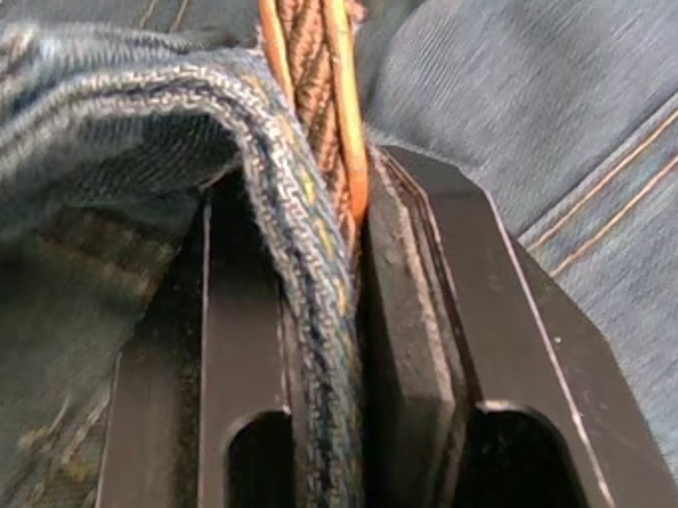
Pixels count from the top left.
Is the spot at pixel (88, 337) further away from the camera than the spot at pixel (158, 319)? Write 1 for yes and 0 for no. 1
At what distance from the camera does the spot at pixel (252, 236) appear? 2.7 in
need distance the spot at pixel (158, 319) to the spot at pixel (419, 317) 0.8 in
